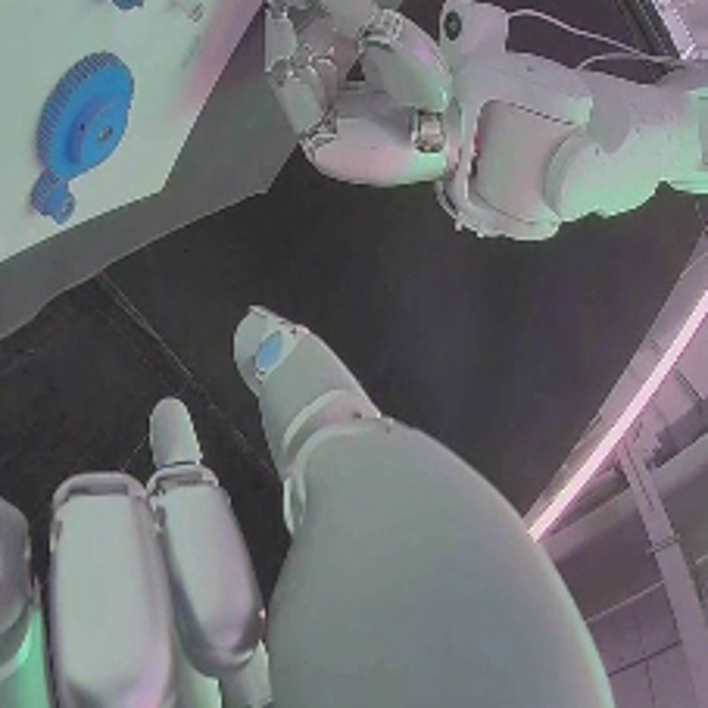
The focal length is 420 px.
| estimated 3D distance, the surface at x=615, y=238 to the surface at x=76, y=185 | 43.8 inches |
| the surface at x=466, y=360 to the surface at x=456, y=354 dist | 1.2 inches |
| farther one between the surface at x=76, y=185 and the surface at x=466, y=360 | the surface at x=466, y=360 |
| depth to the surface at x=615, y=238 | 37.9 inches |
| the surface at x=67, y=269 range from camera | 11.9 inches |
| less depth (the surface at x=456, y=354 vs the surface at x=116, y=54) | the surface at x=116, y=54 |
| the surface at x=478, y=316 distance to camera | 40.3 inches |
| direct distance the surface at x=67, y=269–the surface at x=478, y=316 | 35.4 inches |
